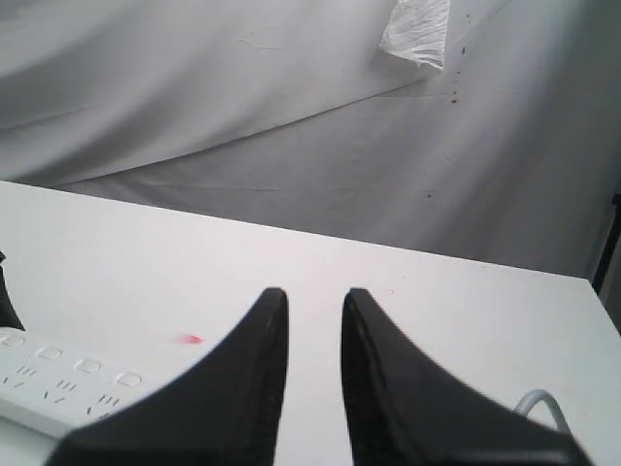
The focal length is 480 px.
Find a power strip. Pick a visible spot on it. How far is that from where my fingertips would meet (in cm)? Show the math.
Where the fingertips would meet: pixel (315, 346), depth ≈ 12.0 cm
Power strip: pixel (58, 379), depth ≈ 40.2 cm
Ahead = object depth - fingertip depth = 40.2 - 12.0 = 28.2 cm
Right of the fingertips ≈ -21.0 cm
Down from the fingertips ≈ 10.5 cm
Distance = √(ahead² + right² + down²) = √(28.2² + (-21.0)² + 10.5²) = 36.7 cm
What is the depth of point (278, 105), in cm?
123.5
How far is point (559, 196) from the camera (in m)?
1.247
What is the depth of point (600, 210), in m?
1.248
